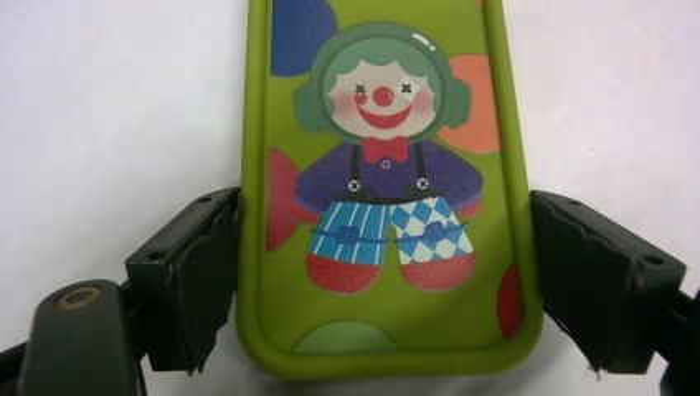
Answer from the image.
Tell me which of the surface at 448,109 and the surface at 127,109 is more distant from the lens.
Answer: surface at 127,109
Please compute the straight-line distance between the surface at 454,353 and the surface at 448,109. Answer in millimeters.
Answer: 59
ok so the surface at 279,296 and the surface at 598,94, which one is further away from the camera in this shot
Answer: surface at 598,94
